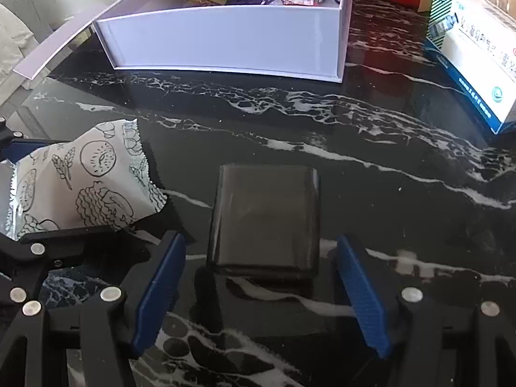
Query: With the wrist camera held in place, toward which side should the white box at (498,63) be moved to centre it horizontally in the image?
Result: left
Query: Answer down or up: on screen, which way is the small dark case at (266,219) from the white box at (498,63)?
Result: down
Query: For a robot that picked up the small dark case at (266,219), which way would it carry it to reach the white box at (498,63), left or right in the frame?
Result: right
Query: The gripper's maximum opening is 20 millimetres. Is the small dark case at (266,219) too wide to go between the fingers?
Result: yes
